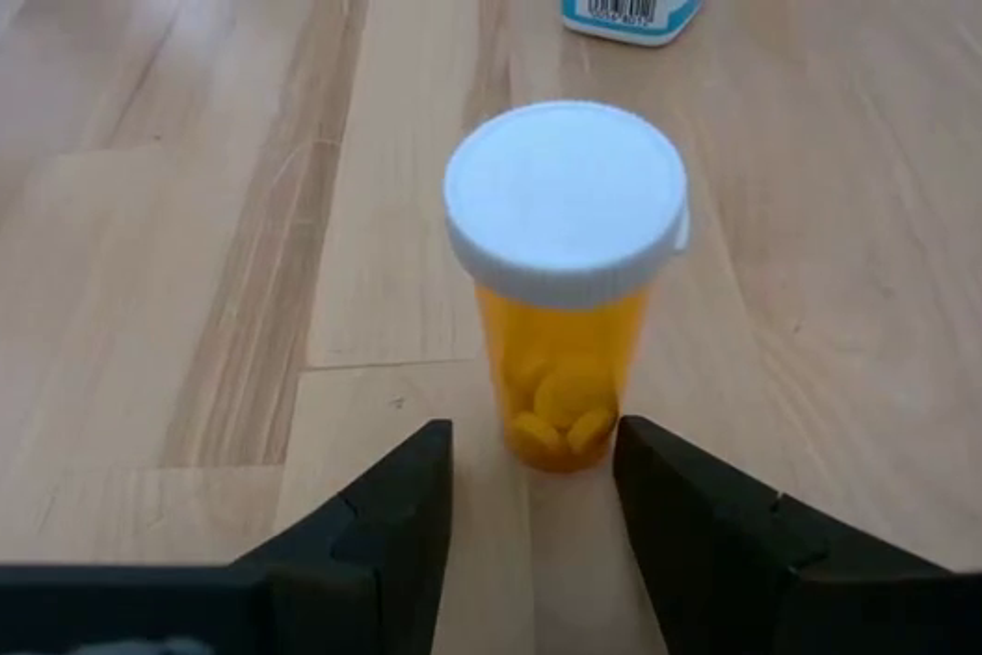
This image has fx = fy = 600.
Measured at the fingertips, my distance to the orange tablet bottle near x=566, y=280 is 0.050 metres.
